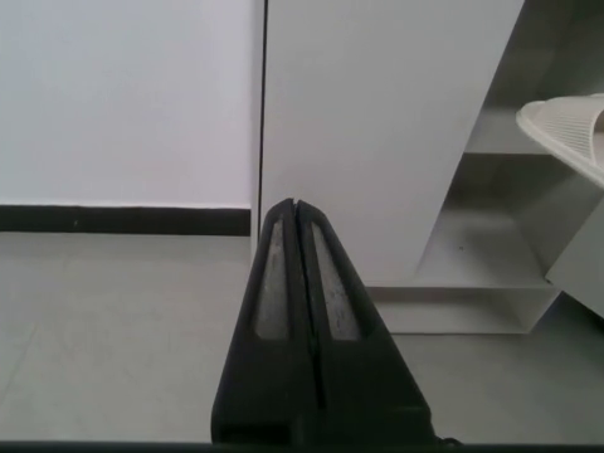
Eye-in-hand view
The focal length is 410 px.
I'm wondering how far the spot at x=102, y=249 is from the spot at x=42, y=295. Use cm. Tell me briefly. That's roughly 14.0 centimeters.
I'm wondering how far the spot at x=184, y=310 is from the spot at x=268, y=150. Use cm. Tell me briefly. That's roughly 38.8 centimeters.
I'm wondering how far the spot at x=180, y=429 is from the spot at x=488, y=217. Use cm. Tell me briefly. That's roughly 62.8 centimeters.
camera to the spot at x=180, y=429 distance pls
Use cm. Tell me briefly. I'd say 57.5 centimeters.
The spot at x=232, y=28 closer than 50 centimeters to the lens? No
